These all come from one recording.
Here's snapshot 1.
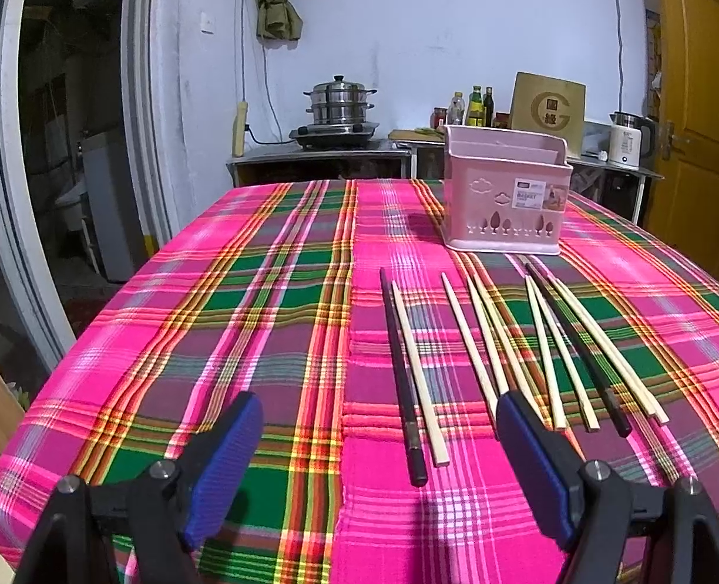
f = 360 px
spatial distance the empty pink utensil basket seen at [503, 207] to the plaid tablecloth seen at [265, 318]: 10.9 inches.
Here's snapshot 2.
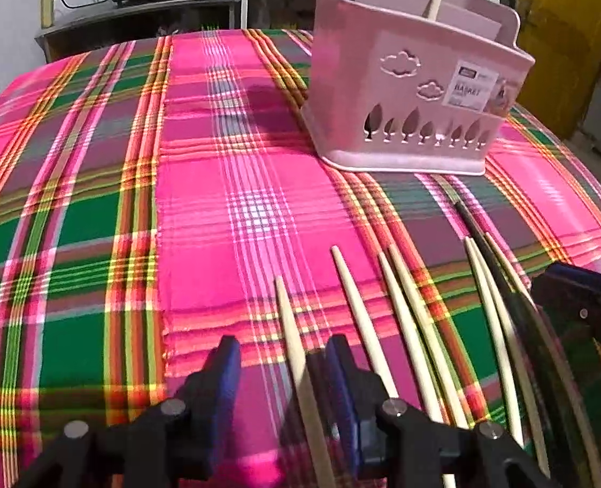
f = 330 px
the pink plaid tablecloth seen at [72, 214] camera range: 6.4 inches.
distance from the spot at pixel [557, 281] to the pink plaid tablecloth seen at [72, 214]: 11.0 inches.
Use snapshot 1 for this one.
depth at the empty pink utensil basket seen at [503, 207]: 14.7 inches.
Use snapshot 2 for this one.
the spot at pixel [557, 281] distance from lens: 5.5 inches.
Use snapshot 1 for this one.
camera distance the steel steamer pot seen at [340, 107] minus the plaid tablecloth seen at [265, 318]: 41.6 inches.
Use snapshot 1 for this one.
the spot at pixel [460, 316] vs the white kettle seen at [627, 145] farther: The white kettle seen at [627, 145].
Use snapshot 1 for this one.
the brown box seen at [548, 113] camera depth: 43.3 inches.
